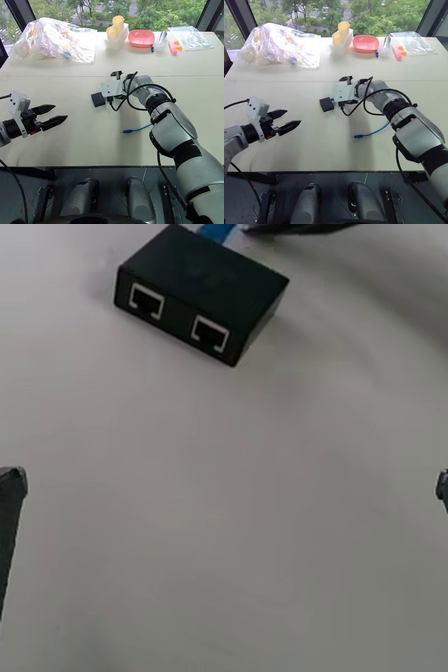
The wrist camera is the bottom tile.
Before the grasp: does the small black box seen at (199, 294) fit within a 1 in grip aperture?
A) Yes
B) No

B

